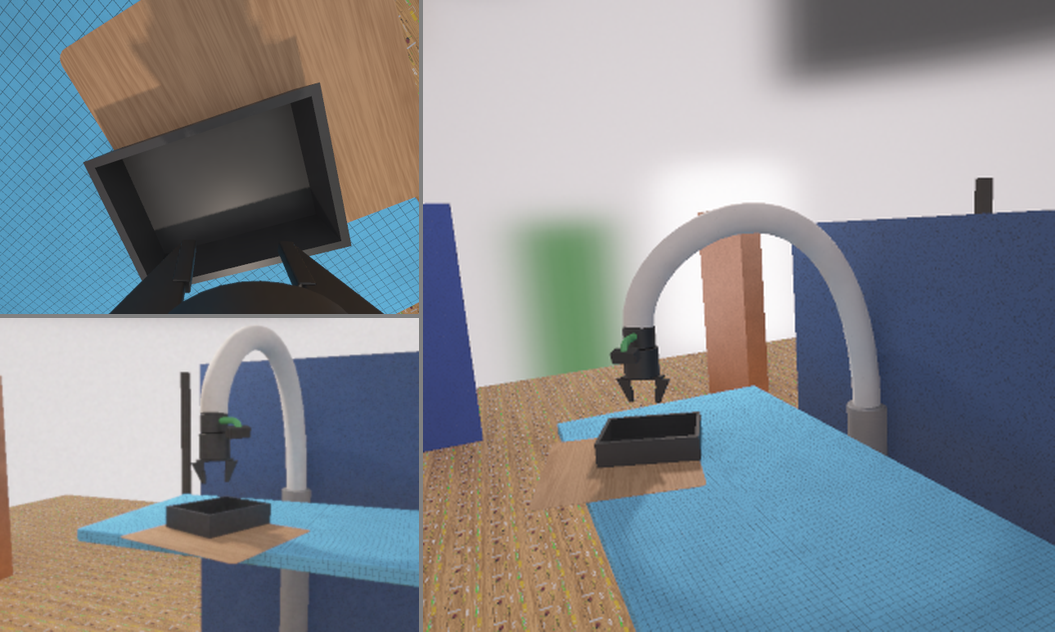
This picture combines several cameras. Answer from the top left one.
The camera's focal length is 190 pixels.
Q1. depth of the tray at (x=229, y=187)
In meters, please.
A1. 0.210 meters

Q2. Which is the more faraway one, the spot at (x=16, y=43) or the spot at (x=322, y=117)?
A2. the spot at (x=16, y=43)

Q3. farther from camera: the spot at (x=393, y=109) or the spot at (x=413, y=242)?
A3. the spot at (x=413, y=242)

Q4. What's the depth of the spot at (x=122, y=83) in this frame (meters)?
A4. 0.191 meters

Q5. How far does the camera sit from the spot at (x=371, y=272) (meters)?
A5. 0.232 meters

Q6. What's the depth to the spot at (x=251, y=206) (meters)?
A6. 0.214 meters

